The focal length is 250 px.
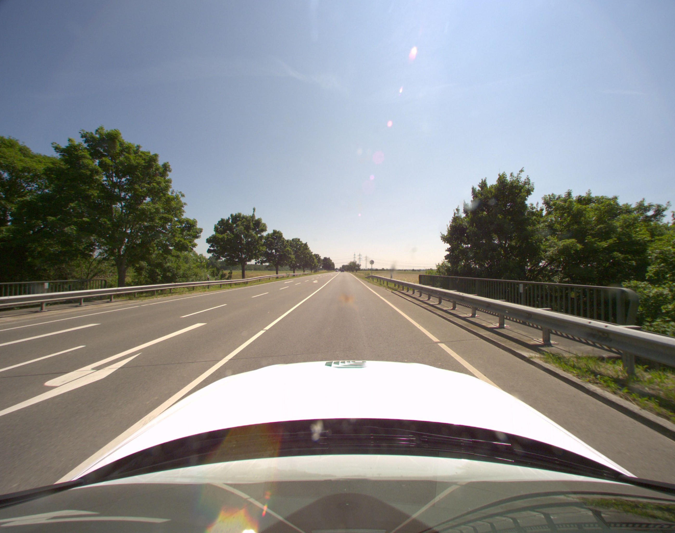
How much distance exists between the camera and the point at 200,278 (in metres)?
24.6

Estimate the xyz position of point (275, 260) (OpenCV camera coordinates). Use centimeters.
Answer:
(-1213, -80, 4611)

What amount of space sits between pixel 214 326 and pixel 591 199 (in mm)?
22933

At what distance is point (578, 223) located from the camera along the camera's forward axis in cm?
1479

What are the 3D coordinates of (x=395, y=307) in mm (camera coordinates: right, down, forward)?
(2021, 1565, 9509)

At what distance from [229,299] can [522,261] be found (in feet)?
63.4

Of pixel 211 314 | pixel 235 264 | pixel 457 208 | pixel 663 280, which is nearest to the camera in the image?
pixel 211 314

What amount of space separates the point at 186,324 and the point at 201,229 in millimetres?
13204

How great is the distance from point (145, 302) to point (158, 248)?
761 cm

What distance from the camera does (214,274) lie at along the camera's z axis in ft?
81.8

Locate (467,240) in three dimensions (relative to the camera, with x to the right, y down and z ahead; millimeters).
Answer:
(9272, -1805, 18761)

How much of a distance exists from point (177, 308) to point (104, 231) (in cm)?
672

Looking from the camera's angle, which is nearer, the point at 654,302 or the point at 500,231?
the point at 654,302

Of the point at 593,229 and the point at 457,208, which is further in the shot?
the point at 457,208

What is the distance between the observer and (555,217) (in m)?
16.8

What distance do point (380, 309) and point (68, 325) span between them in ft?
30.3

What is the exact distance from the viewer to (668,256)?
7.37 metres

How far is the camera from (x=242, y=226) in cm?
3087

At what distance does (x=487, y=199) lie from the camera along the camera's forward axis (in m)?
17.7

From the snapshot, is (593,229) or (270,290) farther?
(270,290)

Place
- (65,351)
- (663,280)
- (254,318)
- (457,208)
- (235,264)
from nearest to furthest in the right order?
(65,351)
(254,318)
(663,280)
(457,208)
(235,264)

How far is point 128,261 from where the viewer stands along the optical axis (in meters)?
15.3

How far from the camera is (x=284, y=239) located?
47.9 m
